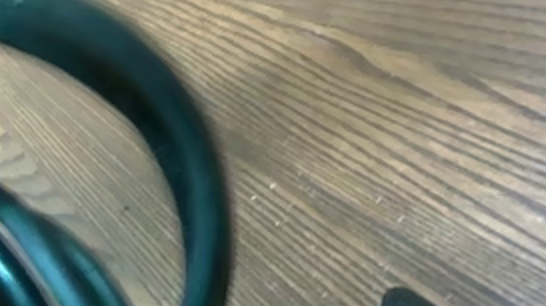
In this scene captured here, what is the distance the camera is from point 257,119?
341mm

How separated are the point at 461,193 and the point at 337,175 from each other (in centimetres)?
5.3

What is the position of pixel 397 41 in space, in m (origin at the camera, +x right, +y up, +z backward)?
(0.056, 0.053, -0.317)

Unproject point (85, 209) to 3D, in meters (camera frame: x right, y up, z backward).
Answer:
(-0.112, -0.034, -0.379)

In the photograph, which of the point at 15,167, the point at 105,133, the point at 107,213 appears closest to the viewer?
the point at 107,213

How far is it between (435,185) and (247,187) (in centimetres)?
8.9

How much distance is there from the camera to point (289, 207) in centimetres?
30.5

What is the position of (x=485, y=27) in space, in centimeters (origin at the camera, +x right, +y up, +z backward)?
(8.8, 5.5, -29.7)

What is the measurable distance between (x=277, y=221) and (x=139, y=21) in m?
0.209

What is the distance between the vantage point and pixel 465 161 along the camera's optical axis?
27.4 centimetres

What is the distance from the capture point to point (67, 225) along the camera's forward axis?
38.1 centimetres

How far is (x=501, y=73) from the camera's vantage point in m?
0.283

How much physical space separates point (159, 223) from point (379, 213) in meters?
0.119

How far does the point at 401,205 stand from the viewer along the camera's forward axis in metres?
0.279

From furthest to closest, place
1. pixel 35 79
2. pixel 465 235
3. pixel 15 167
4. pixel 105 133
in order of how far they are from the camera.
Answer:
pixel 35 79
pixel 15 167
pixel 105 133
pixel 465 235

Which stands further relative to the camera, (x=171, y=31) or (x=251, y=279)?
(x=171, y=31)

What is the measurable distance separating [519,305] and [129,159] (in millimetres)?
219

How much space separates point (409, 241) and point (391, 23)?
0.110 metres

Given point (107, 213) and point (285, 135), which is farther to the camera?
point (107, 213)

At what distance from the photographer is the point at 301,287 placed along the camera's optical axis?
283 millimetres

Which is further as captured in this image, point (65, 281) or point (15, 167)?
point (15, 167)

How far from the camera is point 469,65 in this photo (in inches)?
11.51

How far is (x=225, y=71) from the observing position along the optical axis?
37.2cm
